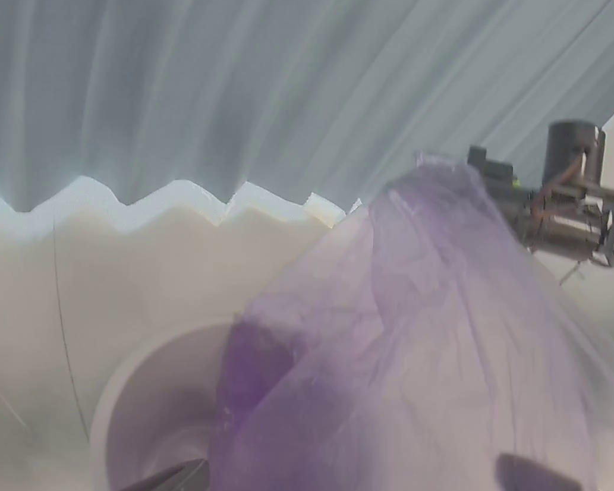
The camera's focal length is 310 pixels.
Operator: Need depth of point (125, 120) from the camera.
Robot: 499 mm
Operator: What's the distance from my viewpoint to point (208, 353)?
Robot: 272 mm
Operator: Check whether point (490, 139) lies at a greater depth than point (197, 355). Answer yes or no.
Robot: yes
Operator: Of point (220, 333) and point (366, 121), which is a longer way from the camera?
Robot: point (366, 121)
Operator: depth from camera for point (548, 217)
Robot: 225 mm
